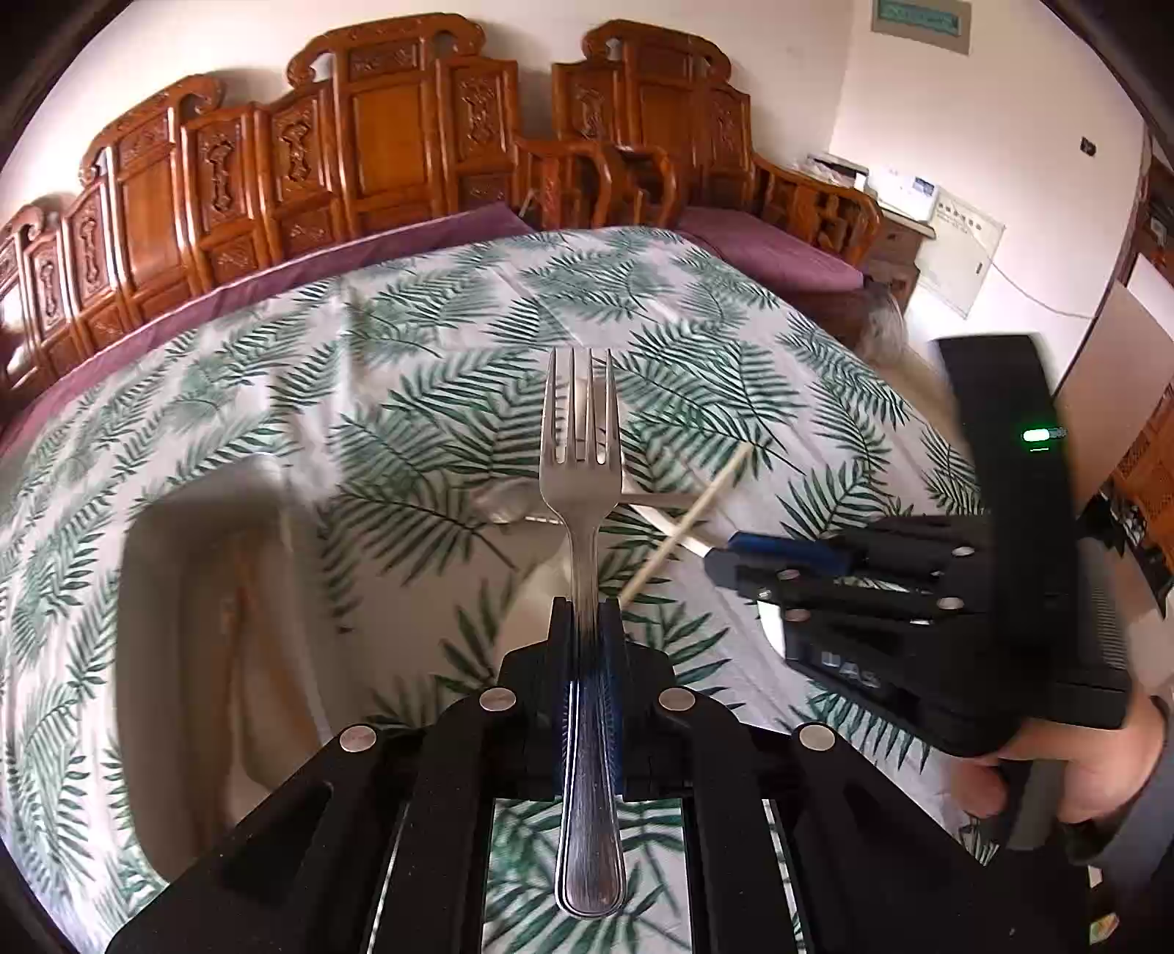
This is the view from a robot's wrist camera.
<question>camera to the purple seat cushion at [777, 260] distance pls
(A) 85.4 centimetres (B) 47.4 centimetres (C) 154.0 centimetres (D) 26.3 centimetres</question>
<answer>A</answer>
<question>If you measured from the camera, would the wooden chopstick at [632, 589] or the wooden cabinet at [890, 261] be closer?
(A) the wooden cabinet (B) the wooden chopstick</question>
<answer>B</answer>
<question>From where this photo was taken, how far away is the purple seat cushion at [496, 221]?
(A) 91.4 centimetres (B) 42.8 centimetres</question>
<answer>A</answer>
